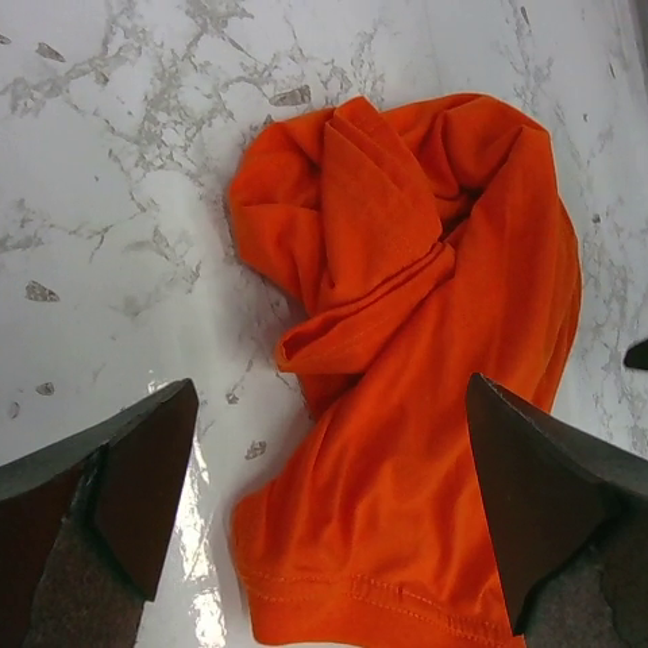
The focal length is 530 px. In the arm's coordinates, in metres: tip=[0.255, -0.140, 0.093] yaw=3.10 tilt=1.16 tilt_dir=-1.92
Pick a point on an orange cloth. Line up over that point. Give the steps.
Orange cloth: at (415, 226)
Where the gripper would land: (212, 402)
Gap right in the image: about 0.067 m
Gap up in the image: about 0.075 m
Image right, in the arm's axes = (cos(yaw), sin(yaw)) = (cos(3.10), sin(3.10)) = (-0.999, 0.042)
Image up, in the arm's axes = (-sin(yaw), cos(yaw)) = (-0.042, -0.999)
Move = gap right * image right + gap up * image up = 0.067 * (-0.999, 0.042) + 0.075 * (-0.042, -0.999) = (-0.070, -0.072) m
Target = tip + move = (0.255, -0.140) + (-0.070, -0.072) = (0.185, -0.212) m
Length of the move = sqrt((-0.070)^2 + (-0.072)^2) = 0.100 m
Already lined up (within 0.02 m)? 0.100 >= 0.02, so no
